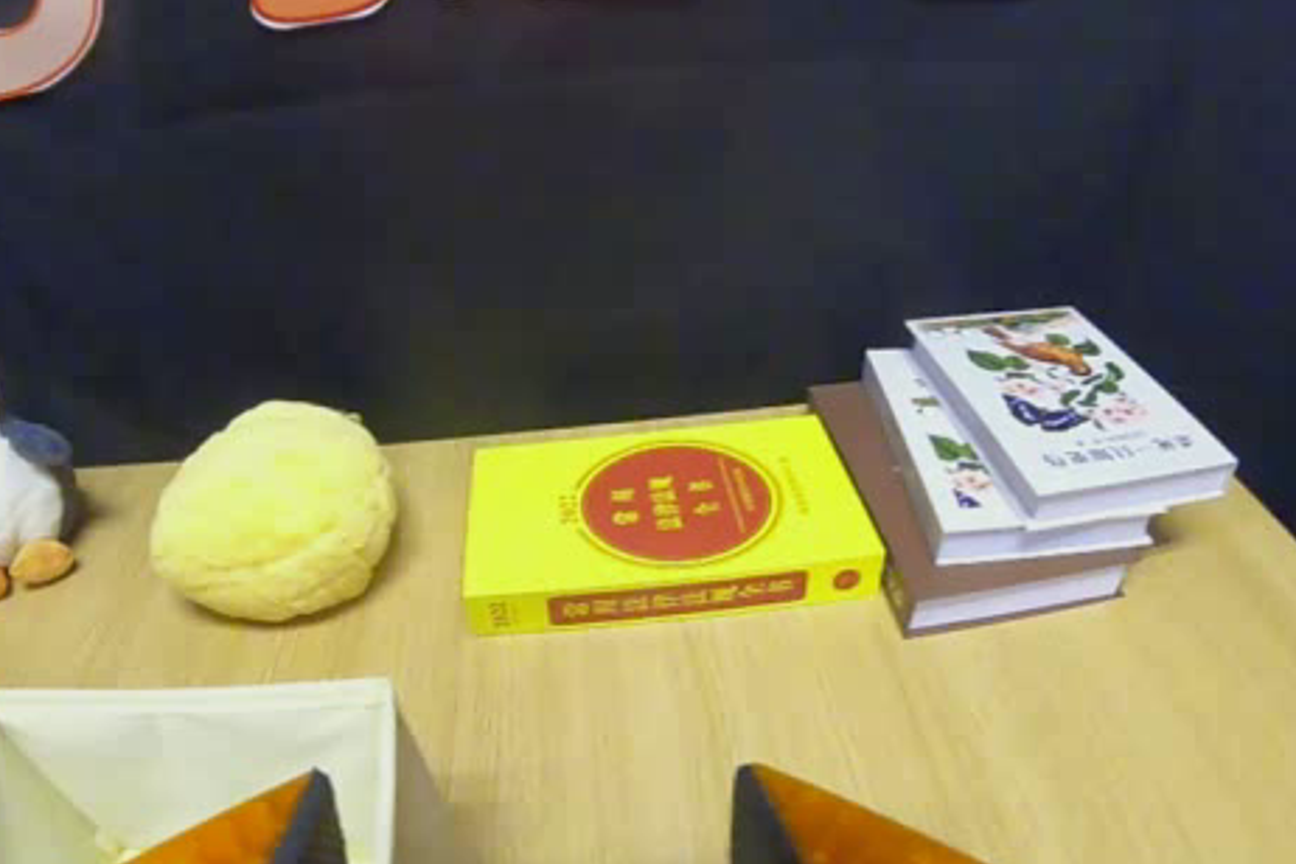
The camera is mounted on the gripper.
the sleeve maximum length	Sleeve not visible
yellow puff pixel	(276, 509)
